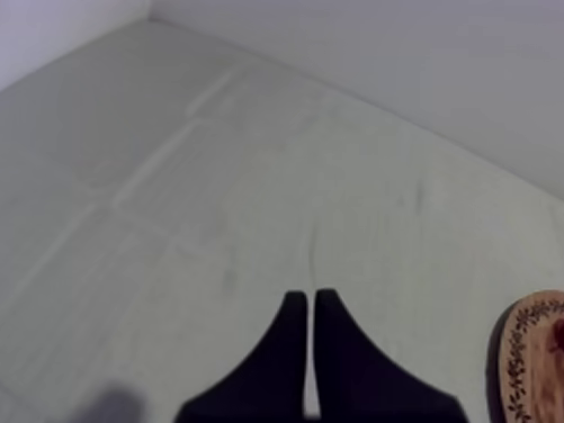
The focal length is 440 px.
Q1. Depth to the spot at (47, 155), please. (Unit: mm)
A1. It's 415 millimetres away.

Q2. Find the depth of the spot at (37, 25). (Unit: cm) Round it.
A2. 49 centimetres, roughly.

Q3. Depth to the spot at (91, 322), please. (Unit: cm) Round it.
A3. Depth: 30 centimetres.

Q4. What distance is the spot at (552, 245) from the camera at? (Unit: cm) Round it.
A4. Around 51 centimetres.

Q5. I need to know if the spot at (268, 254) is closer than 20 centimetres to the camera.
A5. no

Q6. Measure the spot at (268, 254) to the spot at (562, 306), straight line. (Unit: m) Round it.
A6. I'd say 0.33 metres.

